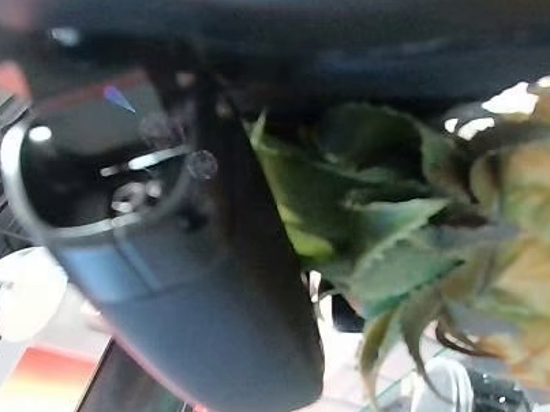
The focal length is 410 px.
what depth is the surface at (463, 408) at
Maybe 0.245 metres.
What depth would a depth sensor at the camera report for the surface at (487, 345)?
The surface at (487, 345) sits about 0.091 metres away.
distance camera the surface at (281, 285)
Maybe 0.067 metres.
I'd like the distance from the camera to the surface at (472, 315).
Depth: 0.088 metres.
